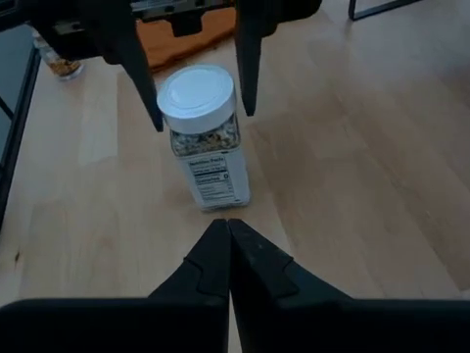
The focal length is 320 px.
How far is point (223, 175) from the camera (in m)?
0.21
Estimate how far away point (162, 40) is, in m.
0.40
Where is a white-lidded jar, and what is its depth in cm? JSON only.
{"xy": [198, 92], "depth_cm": 18.0}
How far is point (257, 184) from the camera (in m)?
0.26
